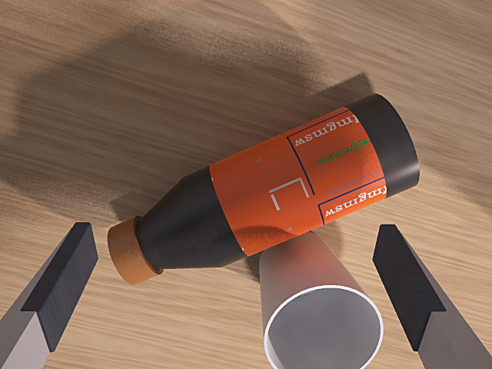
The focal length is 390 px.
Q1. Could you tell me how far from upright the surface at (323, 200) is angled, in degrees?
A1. 81

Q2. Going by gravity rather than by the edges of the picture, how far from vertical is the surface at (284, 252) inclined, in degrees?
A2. 5

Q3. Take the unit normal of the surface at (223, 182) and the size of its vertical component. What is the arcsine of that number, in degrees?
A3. 38

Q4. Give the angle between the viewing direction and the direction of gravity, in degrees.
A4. 19

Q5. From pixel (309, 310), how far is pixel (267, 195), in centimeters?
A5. 9

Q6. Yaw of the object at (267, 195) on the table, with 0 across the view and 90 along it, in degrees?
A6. 23

